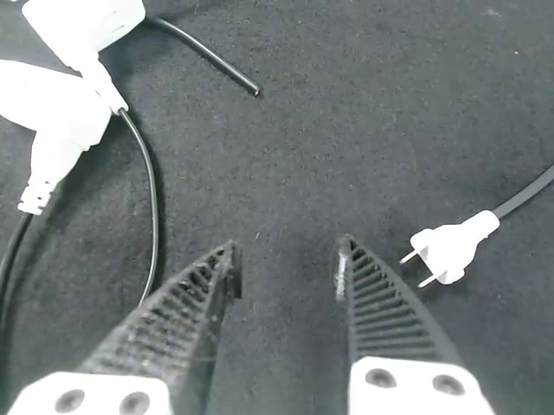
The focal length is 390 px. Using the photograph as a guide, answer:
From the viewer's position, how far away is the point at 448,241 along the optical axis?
157 mm

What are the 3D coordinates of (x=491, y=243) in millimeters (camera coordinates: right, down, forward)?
(94, 18, 169)

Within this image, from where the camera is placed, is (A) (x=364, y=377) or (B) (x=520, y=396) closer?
(A) (x=364, y=377)

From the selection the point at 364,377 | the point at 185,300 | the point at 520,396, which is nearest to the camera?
the point at 364,377

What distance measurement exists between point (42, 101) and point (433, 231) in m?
0.169

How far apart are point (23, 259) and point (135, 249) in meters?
0.046

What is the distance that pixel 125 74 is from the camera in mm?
192

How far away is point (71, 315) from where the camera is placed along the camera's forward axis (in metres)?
0.159

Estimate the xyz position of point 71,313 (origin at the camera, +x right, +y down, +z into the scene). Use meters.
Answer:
(-0.081, 0.045, 0.159)

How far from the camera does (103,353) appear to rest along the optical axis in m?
0.083

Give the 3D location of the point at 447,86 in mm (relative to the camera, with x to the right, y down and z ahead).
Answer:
(85, -56, 192)

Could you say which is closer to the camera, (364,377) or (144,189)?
(364,377)

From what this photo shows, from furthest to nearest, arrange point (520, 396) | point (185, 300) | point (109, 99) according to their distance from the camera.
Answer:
point (109, 99) > point (520, 396) > point (185, 300)

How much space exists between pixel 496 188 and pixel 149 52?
6.93 inches

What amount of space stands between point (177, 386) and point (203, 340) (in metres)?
0.017

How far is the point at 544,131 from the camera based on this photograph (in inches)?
7.28

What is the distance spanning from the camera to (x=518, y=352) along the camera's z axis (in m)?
0.157

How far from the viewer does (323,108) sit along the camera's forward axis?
0.188 metres

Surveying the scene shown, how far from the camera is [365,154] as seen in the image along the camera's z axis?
18.1 centimetres

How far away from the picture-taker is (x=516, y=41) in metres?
0.200

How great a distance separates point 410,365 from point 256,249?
0.311 feet

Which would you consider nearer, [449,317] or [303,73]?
[449,317]

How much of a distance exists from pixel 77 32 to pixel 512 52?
0.680 feet
